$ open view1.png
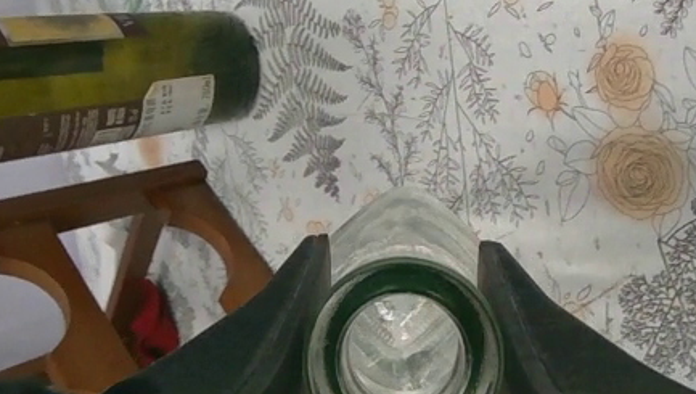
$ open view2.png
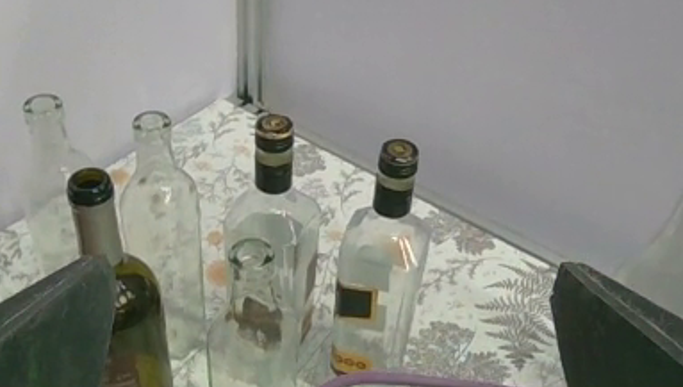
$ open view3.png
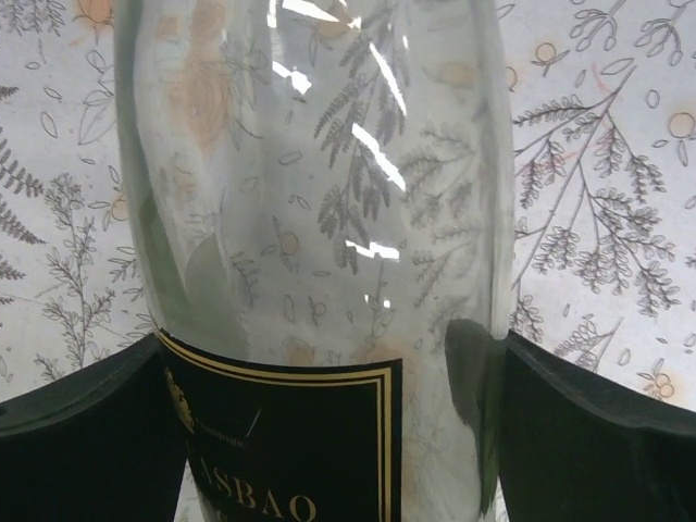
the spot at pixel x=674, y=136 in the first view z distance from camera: 10.4 inches
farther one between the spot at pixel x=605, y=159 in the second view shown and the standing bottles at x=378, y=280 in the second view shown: the spot at pixel x=605, y=159 in the second view shown
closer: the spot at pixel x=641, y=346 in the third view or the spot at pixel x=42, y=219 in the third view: the spot at pixel x=641, y=346 in the third view
